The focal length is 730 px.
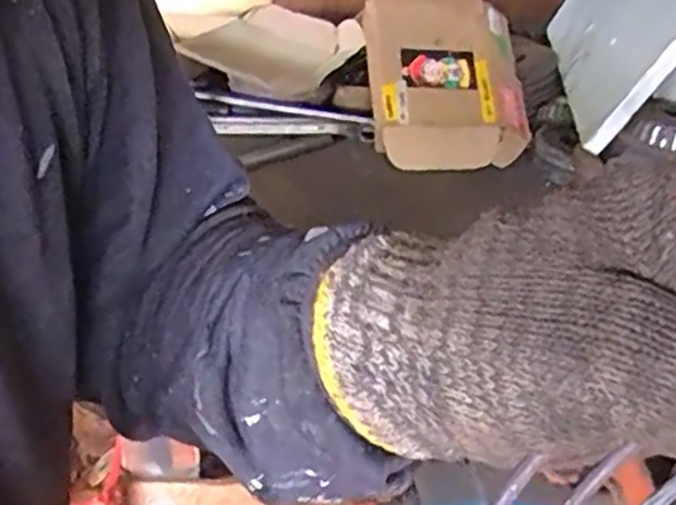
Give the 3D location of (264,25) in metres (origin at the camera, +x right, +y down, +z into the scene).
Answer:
(-0.144, -0.446, 1.451)

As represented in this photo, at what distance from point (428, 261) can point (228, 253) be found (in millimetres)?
115

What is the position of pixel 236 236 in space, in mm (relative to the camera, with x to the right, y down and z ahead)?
(-42, -6, 302)

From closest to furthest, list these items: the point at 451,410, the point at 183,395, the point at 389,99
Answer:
the point at 451,410 < the point at 183,395 < the point at 389,99

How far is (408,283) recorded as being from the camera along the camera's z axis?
0.660ft

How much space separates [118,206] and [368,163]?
3.133ft

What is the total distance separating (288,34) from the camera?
142.5 cm

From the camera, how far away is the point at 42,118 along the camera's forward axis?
0.213 metres

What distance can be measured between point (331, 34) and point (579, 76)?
48.6 cm

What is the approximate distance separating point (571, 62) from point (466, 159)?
233 millimetres

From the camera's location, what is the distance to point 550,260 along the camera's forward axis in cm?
17.1

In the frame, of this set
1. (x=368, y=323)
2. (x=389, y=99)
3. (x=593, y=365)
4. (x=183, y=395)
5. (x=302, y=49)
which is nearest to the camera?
(x=593, y=365)

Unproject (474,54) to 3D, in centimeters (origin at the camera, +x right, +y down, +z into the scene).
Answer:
(22.4, -32.4, 120.5)

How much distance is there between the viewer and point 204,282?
11.38 inches

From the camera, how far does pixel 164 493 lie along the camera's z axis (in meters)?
1.198

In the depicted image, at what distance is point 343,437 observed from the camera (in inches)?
9.36

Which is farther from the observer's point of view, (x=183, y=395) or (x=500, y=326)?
(x=183, y=395)

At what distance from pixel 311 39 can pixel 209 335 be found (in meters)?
1.209

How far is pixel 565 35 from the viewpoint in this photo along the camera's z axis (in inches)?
50.08

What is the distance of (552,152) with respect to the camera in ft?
3.770

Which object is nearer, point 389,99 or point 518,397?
point 518,397

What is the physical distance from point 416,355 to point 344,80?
1267 millimetres

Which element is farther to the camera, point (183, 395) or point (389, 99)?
point (389, 99)
